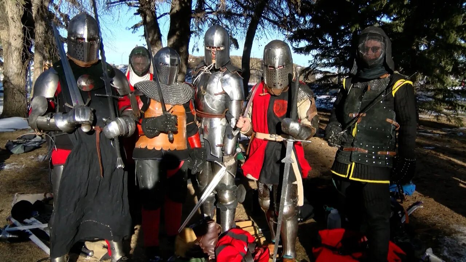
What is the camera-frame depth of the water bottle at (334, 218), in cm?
381.6
